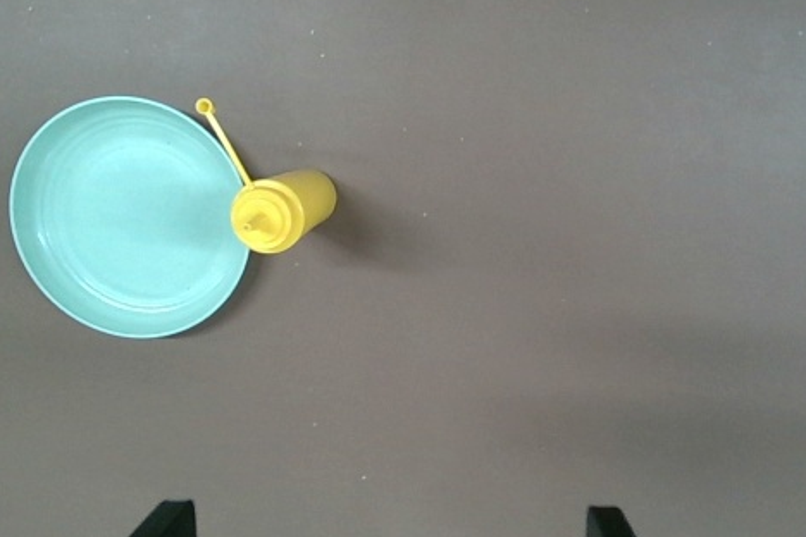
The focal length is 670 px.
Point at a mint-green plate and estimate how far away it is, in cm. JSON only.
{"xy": [121, 193], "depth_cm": 55.6}
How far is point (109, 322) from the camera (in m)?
0.564
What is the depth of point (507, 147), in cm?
55.0
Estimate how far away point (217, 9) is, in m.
0.531
